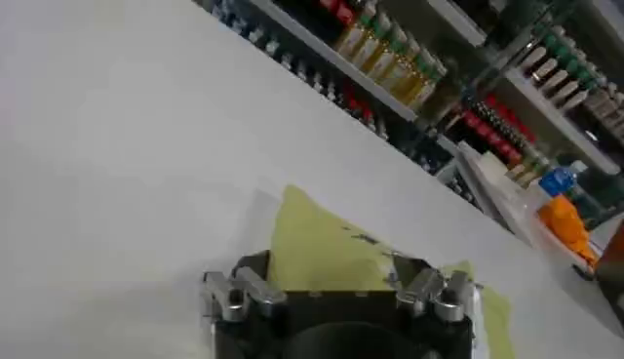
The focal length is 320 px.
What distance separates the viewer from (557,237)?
2.697 ft

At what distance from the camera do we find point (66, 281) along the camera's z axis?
0.468ft

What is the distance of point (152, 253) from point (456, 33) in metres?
1.447

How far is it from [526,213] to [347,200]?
699 mm

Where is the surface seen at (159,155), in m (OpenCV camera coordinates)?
(-0.107, -0.019, 0.223)

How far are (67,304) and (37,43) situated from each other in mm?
196

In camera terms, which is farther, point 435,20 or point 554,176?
point 435,20

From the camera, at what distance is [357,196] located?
13.63 inches

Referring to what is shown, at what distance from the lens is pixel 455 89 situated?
1.176m

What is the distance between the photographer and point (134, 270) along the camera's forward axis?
0.532 ft

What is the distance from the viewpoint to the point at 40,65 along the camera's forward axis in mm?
214

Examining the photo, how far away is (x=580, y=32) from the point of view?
45.97 inches

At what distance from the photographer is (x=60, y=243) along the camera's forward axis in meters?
0.151

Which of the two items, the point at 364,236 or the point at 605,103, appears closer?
the point at 364,236

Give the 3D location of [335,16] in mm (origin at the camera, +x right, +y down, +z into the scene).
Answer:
(81, -594, 1137)

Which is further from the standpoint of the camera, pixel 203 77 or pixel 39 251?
pixel 203 77

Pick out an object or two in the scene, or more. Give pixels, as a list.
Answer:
- lime t-shirt (322, 249)

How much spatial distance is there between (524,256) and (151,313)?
595 millimetres
